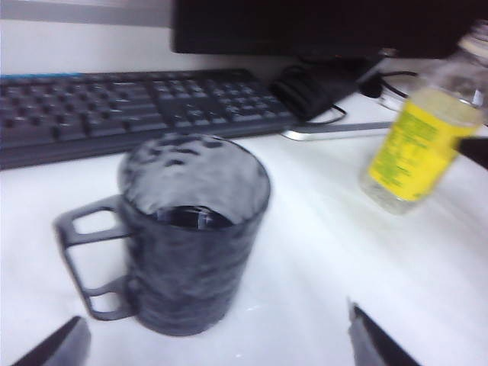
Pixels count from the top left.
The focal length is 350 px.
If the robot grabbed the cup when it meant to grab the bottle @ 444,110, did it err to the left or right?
Left.
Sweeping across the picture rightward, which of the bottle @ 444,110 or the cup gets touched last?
The bottle.
